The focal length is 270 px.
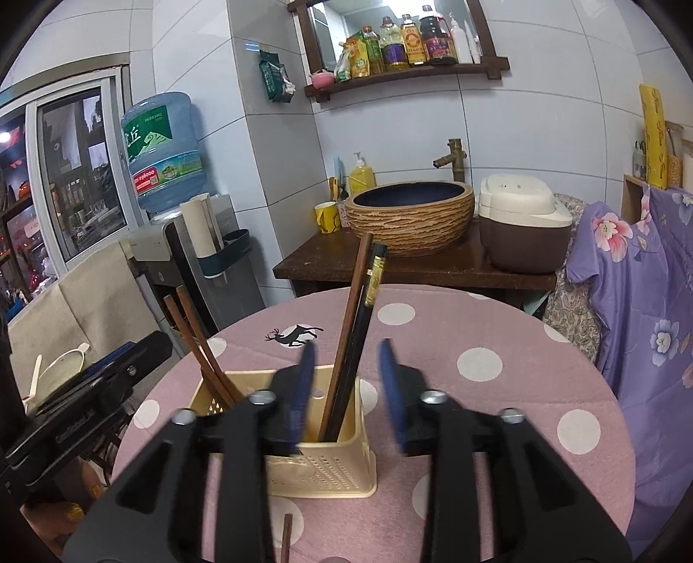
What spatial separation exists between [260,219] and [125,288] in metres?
0.603

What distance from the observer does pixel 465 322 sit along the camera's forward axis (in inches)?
17.16

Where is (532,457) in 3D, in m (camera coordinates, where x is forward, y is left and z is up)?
(0.050, -0.055, -0.053)

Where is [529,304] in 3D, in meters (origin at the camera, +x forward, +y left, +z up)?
(0.570, -0.472, -0.064)

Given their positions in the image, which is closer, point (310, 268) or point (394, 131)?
point (310, 268)

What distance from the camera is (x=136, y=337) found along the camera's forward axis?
0.788 meters

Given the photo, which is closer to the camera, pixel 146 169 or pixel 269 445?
pixel 269 445

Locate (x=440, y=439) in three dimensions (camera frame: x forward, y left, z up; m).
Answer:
(0.063, -0.027, -0.046)

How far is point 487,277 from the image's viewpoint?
553 mm

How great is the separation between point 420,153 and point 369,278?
897mm

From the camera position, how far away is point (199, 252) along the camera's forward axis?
2.245ft

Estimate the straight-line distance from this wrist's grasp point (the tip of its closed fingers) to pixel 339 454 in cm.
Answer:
8.2

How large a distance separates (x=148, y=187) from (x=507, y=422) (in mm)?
926

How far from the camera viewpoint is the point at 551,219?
41.1 cm

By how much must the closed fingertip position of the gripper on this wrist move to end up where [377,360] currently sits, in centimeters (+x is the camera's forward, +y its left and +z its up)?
(27.6, -4.7, -9.1)

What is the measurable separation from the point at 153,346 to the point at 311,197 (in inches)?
37.24

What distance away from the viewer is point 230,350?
487 millimetres

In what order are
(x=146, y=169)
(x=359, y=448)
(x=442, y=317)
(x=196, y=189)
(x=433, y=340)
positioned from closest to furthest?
1. (x=359, y=448)
2. (x=433, y=340)
3. (x=442, y=317)
4. (x=146, y=169)
5. (x=196, y=189)

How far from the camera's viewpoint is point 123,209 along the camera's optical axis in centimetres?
73.8

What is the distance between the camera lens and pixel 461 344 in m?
0.394

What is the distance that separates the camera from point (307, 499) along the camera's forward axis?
0.724 feet

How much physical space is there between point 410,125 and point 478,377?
2.916 feet

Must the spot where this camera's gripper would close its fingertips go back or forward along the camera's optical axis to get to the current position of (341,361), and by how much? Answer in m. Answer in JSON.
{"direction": "forward", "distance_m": 0.064}

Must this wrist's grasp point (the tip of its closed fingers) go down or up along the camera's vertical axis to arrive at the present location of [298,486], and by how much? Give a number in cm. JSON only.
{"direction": "down", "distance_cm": 16.9}

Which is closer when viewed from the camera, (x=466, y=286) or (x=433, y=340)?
(x=433, y=340)

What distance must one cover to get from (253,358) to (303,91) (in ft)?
3.296

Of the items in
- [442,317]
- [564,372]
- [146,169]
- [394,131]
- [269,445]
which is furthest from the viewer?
[394,131]
